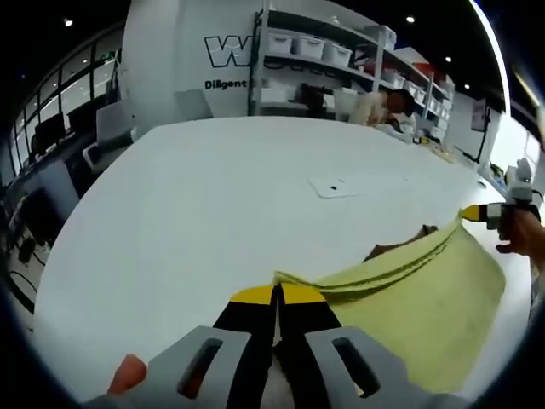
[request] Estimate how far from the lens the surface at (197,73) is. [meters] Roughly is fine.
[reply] It's 1.62 m away.
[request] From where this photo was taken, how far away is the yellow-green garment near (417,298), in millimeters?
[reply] It's 116 mm away.
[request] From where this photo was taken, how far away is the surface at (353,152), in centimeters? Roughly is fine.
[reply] Depth: 44 cm.
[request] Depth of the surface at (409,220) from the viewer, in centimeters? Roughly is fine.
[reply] Depth: 23 cm.
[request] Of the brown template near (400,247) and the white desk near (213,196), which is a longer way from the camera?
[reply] The white desk, it's more distant.
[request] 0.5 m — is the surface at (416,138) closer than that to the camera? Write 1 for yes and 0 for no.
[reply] 0
